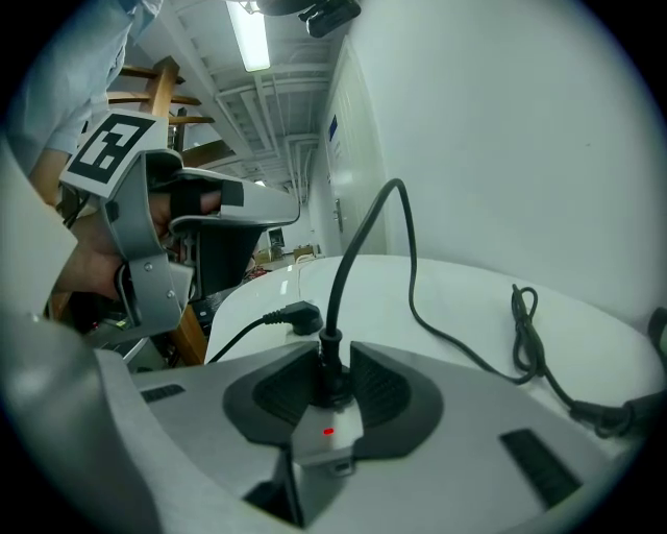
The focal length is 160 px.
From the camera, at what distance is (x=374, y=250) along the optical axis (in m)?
0.995

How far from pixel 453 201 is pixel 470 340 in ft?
1.209

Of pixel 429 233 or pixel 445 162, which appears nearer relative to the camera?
pixel 445 162

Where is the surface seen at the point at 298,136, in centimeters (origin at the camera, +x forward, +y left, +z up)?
(171.2, 47.2, 168.3)

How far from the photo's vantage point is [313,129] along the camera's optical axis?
5.578ft

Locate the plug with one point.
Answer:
(330, 354)

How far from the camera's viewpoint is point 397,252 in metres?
0.706

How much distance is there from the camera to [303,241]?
356.9cm

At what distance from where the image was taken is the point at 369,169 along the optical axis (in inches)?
34.78

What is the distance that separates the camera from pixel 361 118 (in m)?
0.839

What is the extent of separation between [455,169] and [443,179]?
0.054m

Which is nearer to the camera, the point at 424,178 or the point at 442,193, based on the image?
the point at 442,193

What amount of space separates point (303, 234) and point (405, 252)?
3.143 metres

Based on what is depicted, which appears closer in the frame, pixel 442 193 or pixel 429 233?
pixel 442 193

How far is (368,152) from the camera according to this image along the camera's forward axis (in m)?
0.855

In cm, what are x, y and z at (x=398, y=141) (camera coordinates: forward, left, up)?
(53.8, -27.1, 51.7)

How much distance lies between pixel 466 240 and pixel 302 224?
3445mm

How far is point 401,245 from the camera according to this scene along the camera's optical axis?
0.664 meters
